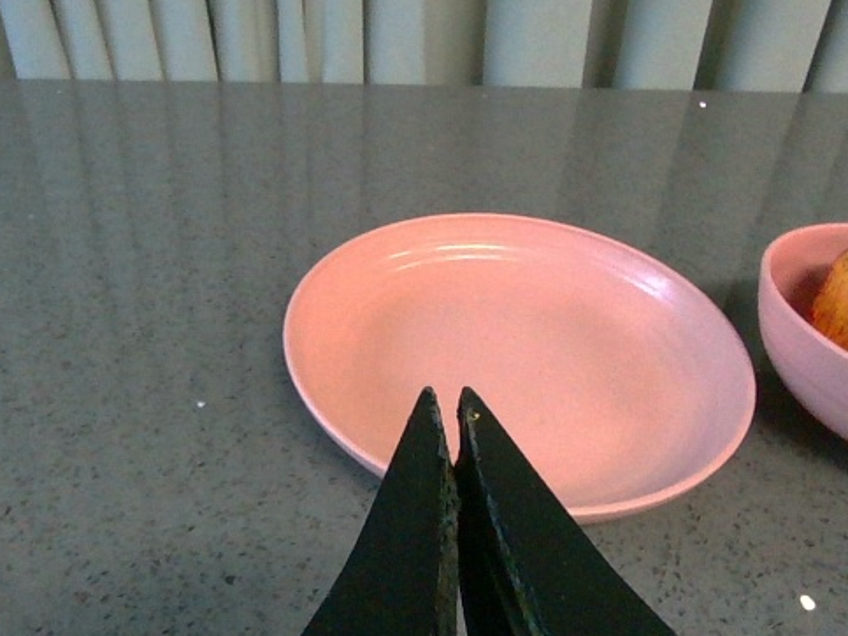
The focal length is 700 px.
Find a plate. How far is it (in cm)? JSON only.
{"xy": [603, 359], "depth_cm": 31.9}
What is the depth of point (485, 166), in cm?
52.2
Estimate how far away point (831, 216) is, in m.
0.46
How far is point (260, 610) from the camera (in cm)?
21.9
